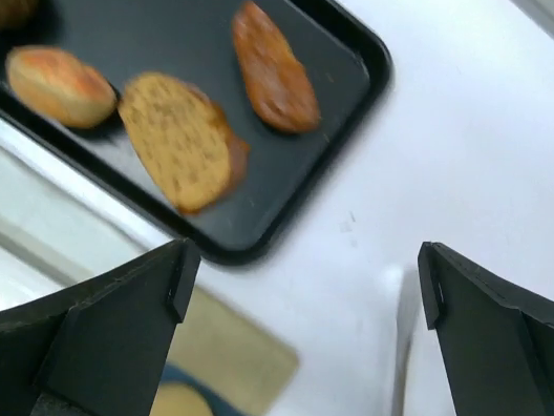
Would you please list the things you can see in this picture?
I can see a dark tray, browned food pieces, a tan flat item, part of a blue object with a yellowish round item, a thin pale object, and two gripper fingers.
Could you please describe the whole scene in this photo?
A dark tray holding several browned pieces of food rests on a white surface, seen from above. Below it are a pale tan flat item and part of something blue with a yellowish round item on it. Two dark gripper fingers reach in from the lower left and lower right, and the picture is somewhat blurry.
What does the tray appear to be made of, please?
It appears to be made of metal with a dark coating, though I can't be certain from the photo.
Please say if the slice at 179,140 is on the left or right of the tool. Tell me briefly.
Hmm, left.
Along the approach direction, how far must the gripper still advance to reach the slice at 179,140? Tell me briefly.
154 millimeters.
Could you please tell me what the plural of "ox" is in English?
Oxen.
